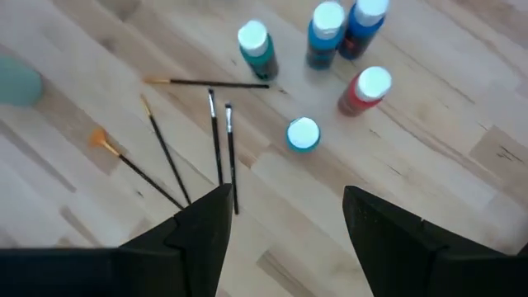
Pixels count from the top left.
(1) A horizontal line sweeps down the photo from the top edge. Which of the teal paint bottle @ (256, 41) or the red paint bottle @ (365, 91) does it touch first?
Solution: The teal paint bottle.
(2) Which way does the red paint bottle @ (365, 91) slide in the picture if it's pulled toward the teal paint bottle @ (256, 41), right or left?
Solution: Left.
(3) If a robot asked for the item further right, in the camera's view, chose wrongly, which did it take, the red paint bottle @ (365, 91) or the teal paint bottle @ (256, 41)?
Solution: The teal paint bottle.
